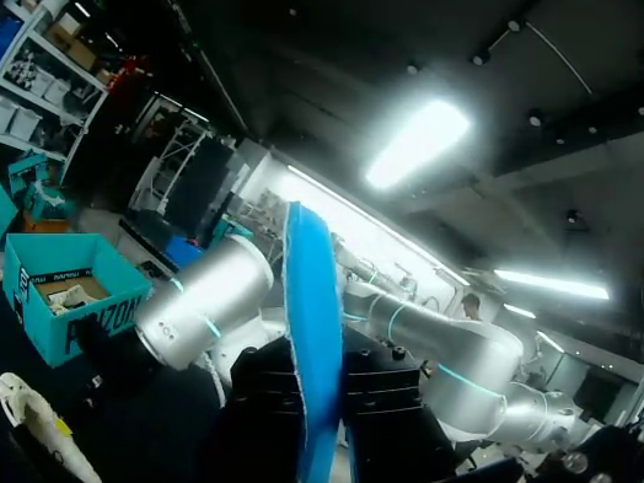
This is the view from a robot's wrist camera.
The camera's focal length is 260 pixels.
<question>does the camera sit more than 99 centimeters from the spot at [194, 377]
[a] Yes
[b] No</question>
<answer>b</answer>
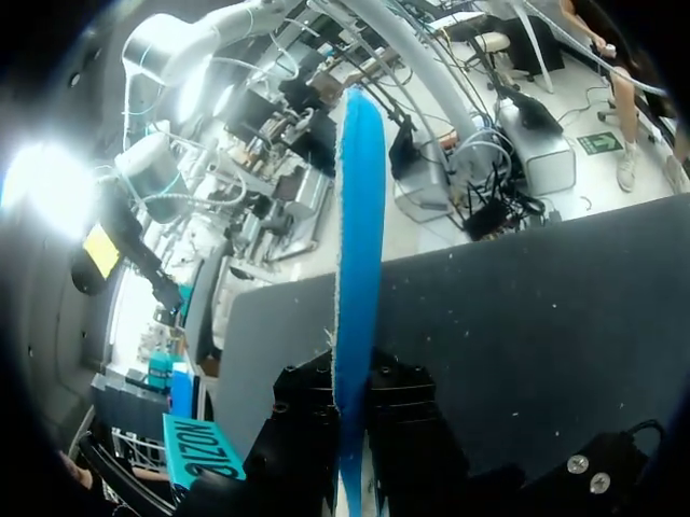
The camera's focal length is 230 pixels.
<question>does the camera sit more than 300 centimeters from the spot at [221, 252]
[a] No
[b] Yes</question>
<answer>a</answer>
